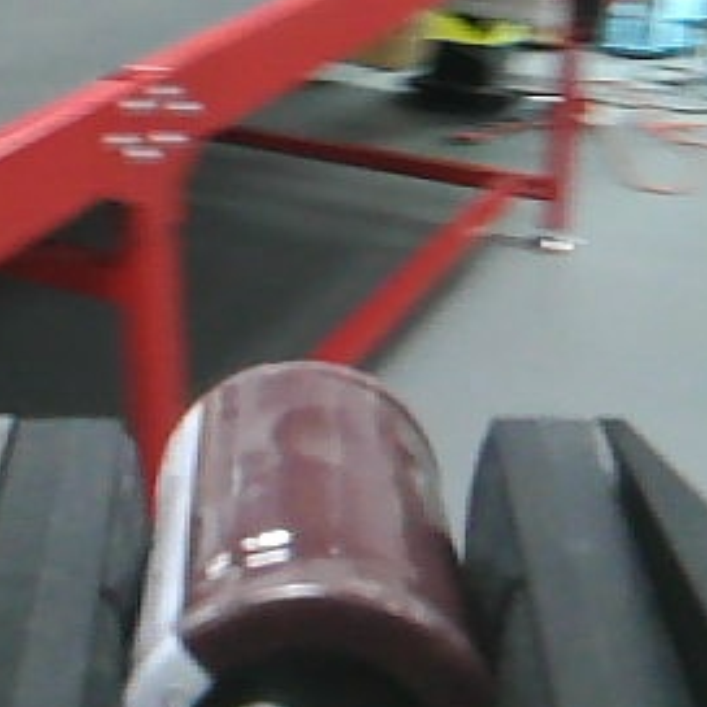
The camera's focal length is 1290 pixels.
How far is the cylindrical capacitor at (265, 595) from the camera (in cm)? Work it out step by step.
Actual span ≈ 2.5 cm
Edge pixels: (144, 595), (463, 595)
Span in pixels = 463 − 144 = 319 px
Distance = focal length × actual span / span in pixels = 1290 × 2.5 / 319 = 10.1 cm
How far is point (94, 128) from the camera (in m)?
1.158
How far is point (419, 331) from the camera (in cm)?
209.9
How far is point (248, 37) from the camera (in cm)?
132.7
